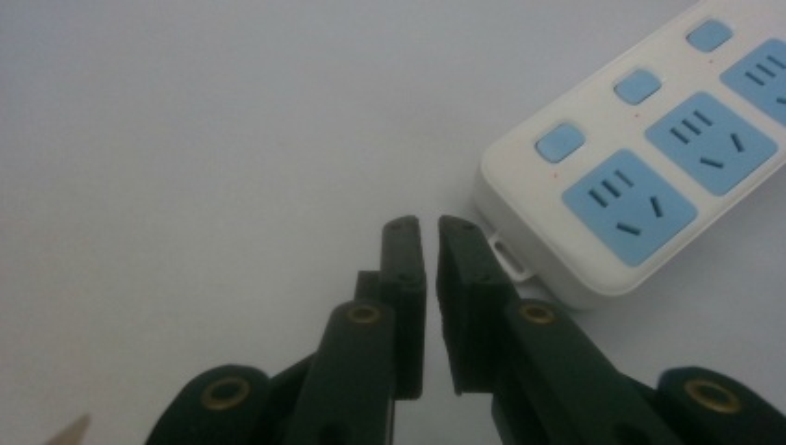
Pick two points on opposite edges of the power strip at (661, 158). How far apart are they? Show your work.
Physical size ≈ 7.2 cm
Edge pixels: (600, 69), (707, 225)
Size in the image = sqrt((707 - 600)^2 + (225 - 69)^2) = 189 px
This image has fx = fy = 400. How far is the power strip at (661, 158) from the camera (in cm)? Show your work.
Distance = focal length * physical size / size in the image = 400 * 7.2 / 189 = 15.2 cm
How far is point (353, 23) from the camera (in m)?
0.219
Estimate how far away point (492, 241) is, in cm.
16.4
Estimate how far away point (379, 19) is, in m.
0.219
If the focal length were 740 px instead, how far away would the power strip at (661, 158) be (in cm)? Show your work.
Distance = focal length * physical size / size in the image = 740 * 7.2 / 189 = 28.2 cm
